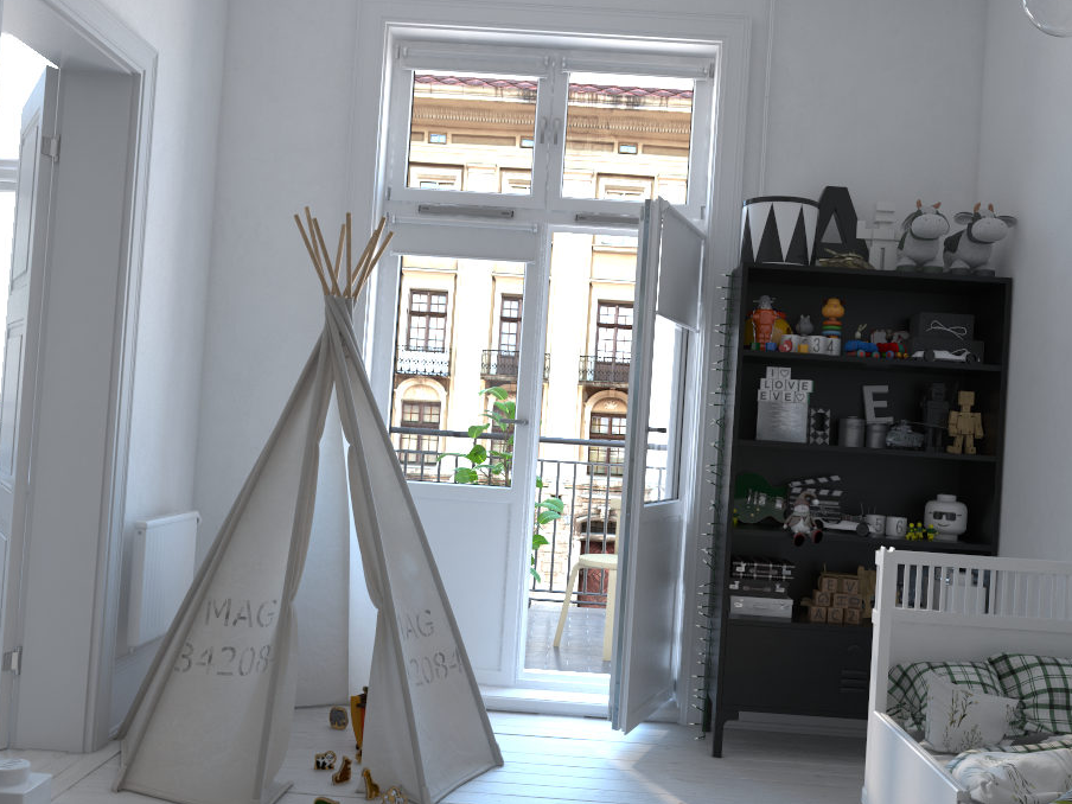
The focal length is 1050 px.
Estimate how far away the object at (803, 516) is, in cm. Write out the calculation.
Endpoints: (802, 491), (801, 545)
True size ≈ 18.3 cm
Apparent size = √((802 − 801)² + (545 − 491)²) = 54 px
Depth = focal length × true size ÷ apparent size = 1050 × 18.3 ÷ 54 = 355.8 cm
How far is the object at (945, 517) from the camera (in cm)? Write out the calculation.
Endpoints: (945, 493), (945, 540)
True size ≈ 16.5 cm
Apparent size = 540 − 493 = 47 px
Depth = focal length × true size ÷ apparent size = 1050 × 16.5 ÷ 47 = 368.6 cm
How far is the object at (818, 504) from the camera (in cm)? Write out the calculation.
Endpoints: (788, 501), (841, 501)
True size ≈ 19.2 cm
Apparent size = 841 − 788 = 53 px
Depth = focal length × true size ÷ apparent size = 1050 × 19.2 ÷ 53 = 380.4 cm
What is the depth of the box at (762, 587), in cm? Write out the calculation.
Endpoints: (727, 586), (788, 588)
True size ≈ 21.5 cm
Apparent size = √((788 − 727)² + (588 − 586)²) = 61 px
Depth = focal length × true size ÷ apparent size = 1050 × 21.5 ÷ 61 = 370.1 cm
